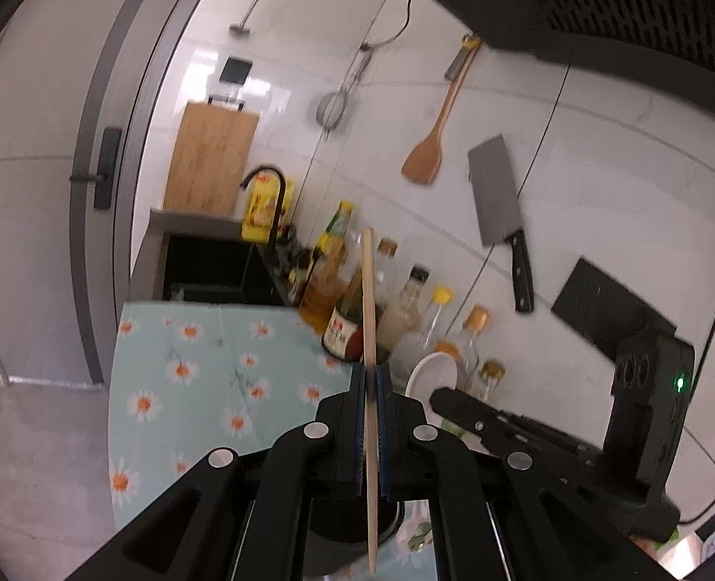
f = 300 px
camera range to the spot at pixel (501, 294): 0.436 m
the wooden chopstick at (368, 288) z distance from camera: 0.140 m
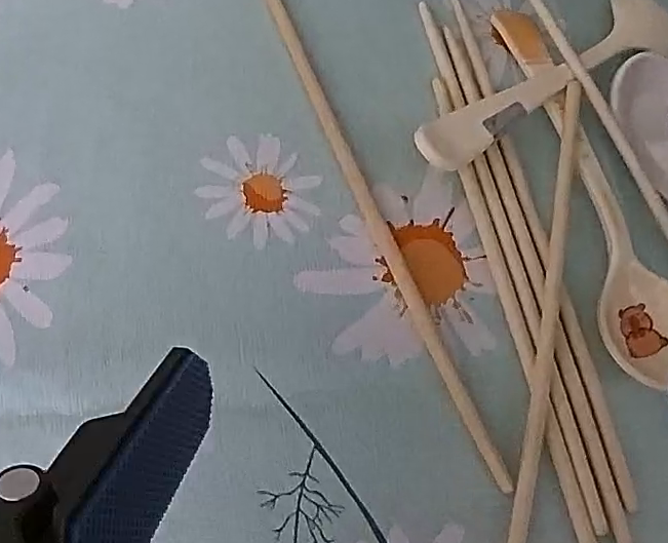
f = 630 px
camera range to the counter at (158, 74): 0.199 m
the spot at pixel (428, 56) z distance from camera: 0.217 m
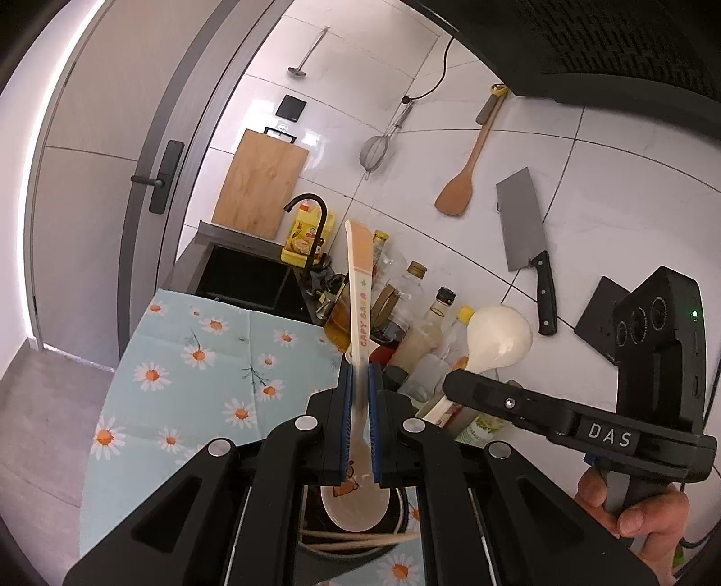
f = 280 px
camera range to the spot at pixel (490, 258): 0.461 m
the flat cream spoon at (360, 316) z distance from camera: 0.132 m
